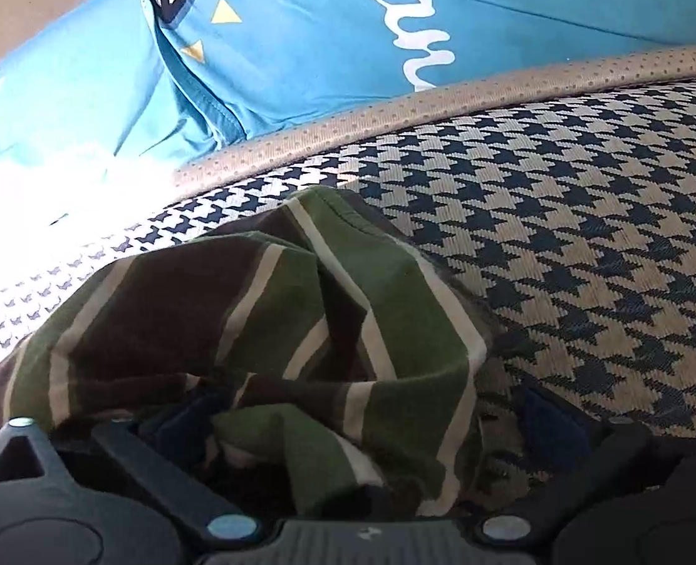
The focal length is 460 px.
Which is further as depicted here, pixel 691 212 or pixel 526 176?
pixel 526 176

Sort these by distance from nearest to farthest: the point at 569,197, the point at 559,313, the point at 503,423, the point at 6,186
1. the point at 503,423
2. the point at 559,313
3. the point at 569,197
4. the point at 6,186

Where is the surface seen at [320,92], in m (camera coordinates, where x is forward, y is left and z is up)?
(0.297, 0.019, 0.128)

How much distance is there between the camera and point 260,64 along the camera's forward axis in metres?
0.288

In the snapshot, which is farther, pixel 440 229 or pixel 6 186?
pixel 6 186

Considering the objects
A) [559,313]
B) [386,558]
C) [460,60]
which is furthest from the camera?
[460,60]

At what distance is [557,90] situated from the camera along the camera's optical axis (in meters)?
0.263

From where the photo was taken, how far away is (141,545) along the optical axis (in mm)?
51

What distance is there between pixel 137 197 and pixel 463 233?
244 millimetres

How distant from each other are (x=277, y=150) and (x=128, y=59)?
0.455ft

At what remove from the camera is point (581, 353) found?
14.5 cm

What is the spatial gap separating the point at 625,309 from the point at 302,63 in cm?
24.7

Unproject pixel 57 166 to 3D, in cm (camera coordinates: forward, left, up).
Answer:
(32.4, 24.2, 9.5)

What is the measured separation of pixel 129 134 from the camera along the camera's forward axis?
312mm

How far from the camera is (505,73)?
0.933 ft

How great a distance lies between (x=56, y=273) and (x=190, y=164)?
0.434 feet

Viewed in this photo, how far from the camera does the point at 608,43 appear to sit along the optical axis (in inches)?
10.47

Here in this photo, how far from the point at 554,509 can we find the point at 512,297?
0.389 feet

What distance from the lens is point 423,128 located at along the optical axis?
0.903ft

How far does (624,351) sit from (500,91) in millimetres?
199

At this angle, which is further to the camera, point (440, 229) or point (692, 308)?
point (440, 229)

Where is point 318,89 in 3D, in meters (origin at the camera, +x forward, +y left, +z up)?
(0.296, 0.021, 0.129)

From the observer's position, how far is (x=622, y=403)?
128 mm
